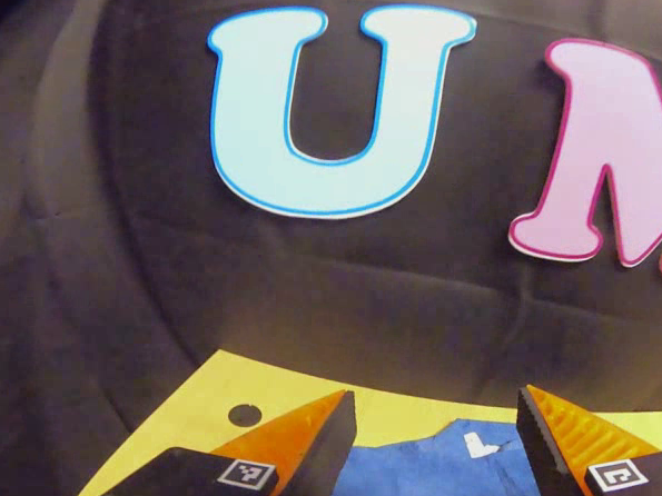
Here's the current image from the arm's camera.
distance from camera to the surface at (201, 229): 56.2 cm.
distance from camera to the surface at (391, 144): 39.6 cm.
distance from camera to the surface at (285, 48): 39.6 cm.
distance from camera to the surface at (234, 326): 63.4 cm.
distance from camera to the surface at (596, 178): 31.0 cm.
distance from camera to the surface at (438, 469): 40.3 cm.
